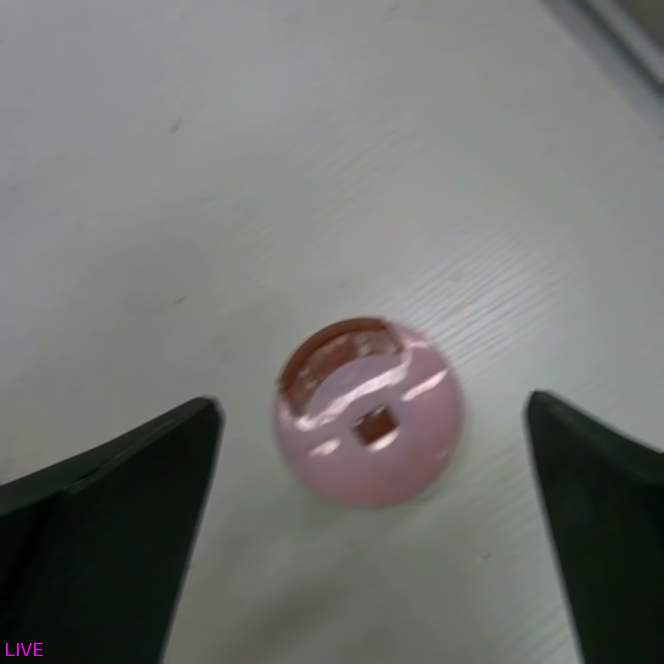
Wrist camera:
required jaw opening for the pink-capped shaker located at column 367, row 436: 4.6 centimeters
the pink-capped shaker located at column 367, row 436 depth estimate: 12.8 centimeters
